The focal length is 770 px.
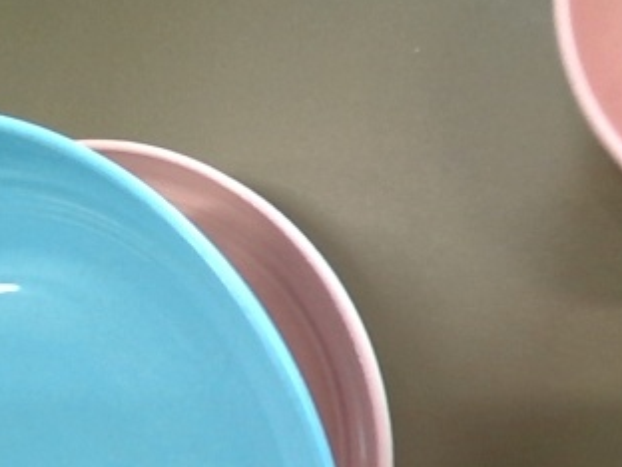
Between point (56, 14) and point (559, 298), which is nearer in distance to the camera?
point (559, 298)

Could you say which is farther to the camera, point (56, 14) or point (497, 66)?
point (56, 14)

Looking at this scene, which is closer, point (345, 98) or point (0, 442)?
point (0, 442)

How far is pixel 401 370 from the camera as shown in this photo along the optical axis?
24.9cm

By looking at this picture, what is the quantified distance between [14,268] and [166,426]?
50 mm

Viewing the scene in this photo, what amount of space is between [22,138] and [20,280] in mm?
35

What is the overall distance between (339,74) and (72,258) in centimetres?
12.3

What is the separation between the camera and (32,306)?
0.185 m

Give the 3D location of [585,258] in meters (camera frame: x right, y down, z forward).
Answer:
(0.086, 0.008, 0.235)

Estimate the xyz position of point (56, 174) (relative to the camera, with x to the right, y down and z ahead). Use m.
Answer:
(-0.053, -0.012, 0.172)

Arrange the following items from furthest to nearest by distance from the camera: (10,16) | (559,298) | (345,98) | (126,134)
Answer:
(10,16)
(126,134)
(345,98)
(559,298)

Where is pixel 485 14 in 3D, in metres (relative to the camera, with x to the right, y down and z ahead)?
(0.057, -0.071, 0.253)

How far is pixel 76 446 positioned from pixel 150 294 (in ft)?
0.140

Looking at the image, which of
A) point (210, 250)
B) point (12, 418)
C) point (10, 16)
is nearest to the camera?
point (210, 250)

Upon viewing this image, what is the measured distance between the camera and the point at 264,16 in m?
0.279

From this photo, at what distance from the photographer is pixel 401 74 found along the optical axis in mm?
260

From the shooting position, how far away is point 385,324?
9.95 inches

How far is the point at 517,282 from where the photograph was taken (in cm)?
24.1

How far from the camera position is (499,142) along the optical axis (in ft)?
0.810

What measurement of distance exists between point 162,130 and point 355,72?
7.3cm

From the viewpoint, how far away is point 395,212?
255 mm

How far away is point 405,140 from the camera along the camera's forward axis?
0.257 m

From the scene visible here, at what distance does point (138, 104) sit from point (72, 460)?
144 millimetres
